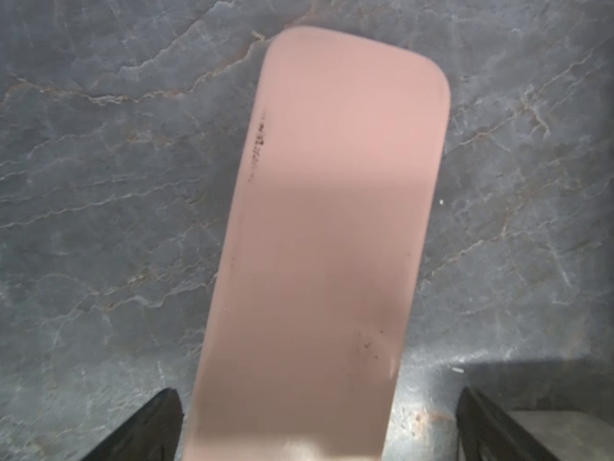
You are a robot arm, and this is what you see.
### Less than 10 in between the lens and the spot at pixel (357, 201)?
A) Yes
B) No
A) Yes

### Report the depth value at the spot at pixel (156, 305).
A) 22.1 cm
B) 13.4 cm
B) 13.4 cm

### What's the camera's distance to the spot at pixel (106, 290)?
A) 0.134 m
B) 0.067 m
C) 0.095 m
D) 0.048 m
A) 0.134 m

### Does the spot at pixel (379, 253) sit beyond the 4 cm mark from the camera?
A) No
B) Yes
B) Yes

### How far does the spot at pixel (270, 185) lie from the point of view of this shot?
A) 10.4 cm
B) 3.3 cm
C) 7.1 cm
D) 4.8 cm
A) 10.4 cm

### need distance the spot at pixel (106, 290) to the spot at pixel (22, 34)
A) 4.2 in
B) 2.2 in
A) 4.2 in

